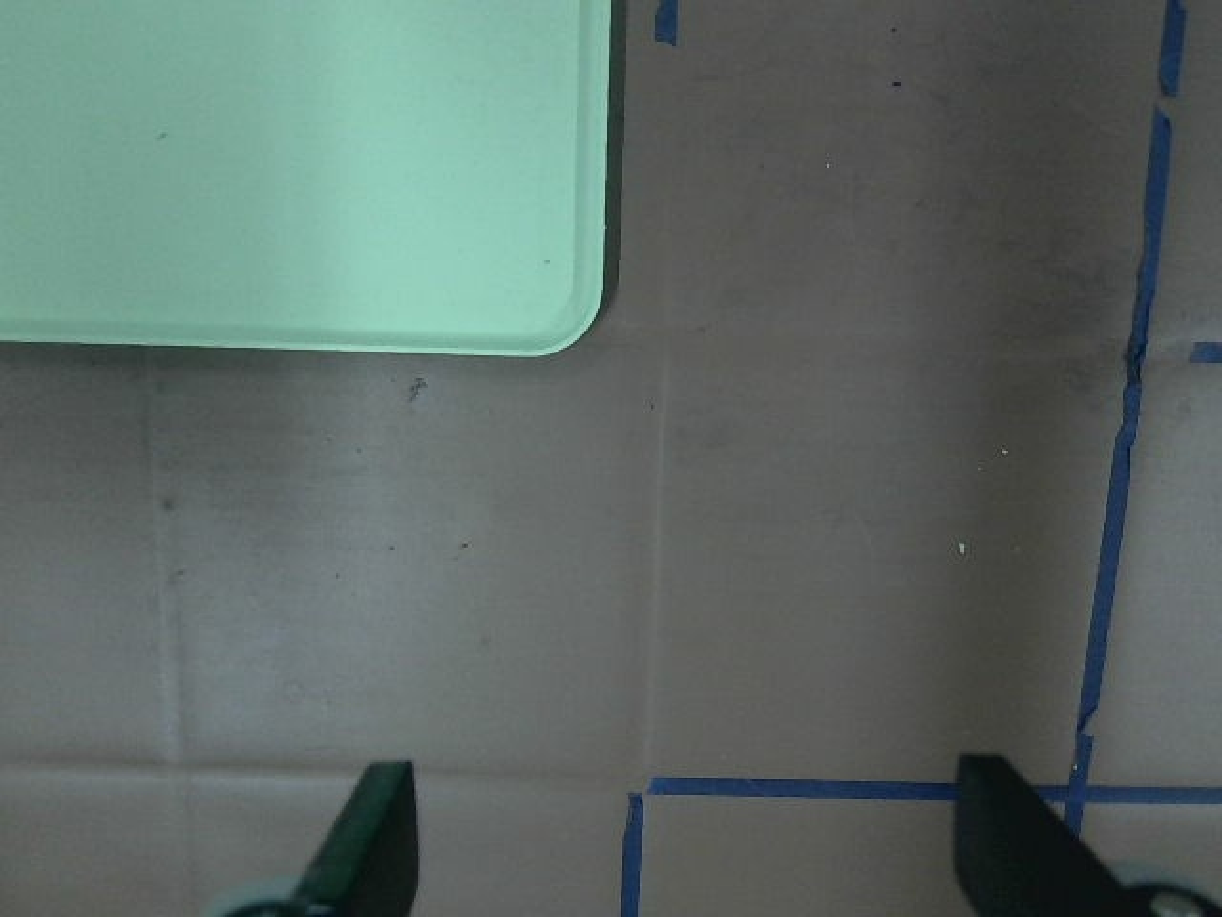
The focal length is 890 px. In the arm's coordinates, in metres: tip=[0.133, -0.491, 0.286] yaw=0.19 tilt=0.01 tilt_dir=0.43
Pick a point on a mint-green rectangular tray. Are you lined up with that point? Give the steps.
Mint-green rectangular tray: at (235, 172)
Going straight down, the gripper lands at: (637, 510)
Gap right in the picture ≈ -0.185 m
Gap up in the picture ≈ 0.167 m
Picture right, in the arm's axes = (cos(yaw), sin(yaw)) = (cos(0.19), sin(0.19)) = (0.982, 0.189)
Picture up, in the arm's axes = (-sin(yaw), cos(yaw)) = (-0.189, 0.982)
Move = gap right * picture right + gap up * picture up = -0.185 * (0.982, 0.189) + 0.167 * (-0.189, 0.982) = (-0.213, 0.129) m
Goal = tip + move = (0.133, -0.491) + (-0.213, 0.129) = (-0.080, -0.362) m
Distance to move = sqrt((-0.213)^2 + 0.129^2) = 0.249 m
Lined up (within 0.02 m)? 0.249 >= 0.02, so no
